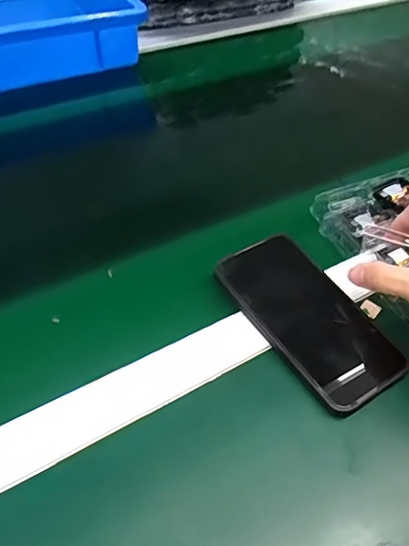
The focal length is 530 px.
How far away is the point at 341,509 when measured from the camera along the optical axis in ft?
1.031

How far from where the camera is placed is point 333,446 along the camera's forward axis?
1.114ft

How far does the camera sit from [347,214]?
1.566 ft

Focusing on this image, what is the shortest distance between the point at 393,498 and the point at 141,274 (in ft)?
1.567

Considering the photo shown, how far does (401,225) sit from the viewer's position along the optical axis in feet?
1.327

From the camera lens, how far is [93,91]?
69.1 cm

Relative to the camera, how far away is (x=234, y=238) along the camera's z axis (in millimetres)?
811

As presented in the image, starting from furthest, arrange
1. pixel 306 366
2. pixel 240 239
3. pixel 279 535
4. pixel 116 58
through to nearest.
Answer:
pixel 240 239 → pixel 116 58 → pixel 306 366 → pixel 279 535

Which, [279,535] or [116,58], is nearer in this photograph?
[279,535]

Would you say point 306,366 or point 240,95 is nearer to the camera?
point 306,366

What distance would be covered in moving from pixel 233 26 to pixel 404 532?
2.303ft

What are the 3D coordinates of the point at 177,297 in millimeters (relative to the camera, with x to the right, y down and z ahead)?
(-32, 37, 736)

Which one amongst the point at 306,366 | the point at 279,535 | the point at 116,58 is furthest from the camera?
the point at 116,58

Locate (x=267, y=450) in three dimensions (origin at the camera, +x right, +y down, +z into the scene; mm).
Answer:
(42, 119, 339)

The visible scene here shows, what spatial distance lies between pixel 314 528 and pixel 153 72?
0.582 meters

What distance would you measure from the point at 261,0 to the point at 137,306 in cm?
46.0

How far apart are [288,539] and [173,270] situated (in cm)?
48.1

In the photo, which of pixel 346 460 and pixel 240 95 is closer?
pixel 346 460

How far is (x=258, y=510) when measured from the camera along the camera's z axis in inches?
12.37

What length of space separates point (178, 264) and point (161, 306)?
68 mm

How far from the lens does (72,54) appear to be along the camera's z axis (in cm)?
62.0

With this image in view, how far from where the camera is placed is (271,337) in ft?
1.294

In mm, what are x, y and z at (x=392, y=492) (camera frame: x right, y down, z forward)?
(123, 145, 321)
